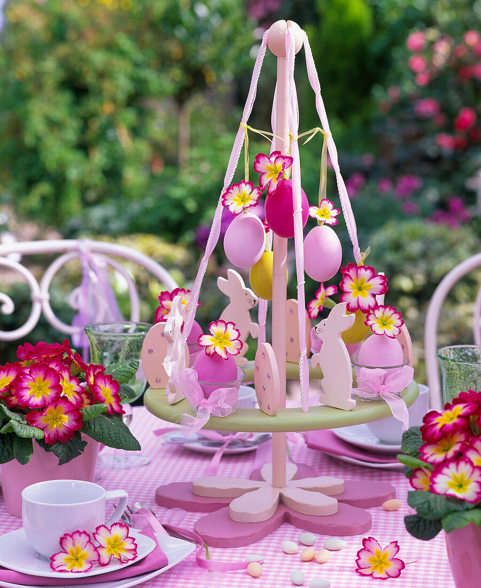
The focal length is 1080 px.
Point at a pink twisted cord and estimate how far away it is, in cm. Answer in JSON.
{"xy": [297, 224], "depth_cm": 114.8}
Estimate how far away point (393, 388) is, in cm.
118.8
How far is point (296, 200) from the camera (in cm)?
115.5
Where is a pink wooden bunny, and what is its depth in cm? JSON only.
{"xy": [175, 347], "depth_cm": 118.2}
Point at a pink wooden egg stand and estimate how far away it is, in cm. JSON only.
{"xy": [270, 384], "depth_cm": 113.9}
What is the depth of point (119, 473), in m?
1.35
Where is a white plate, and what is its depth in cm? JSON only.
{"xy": [212, 450], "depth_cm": 141.0}
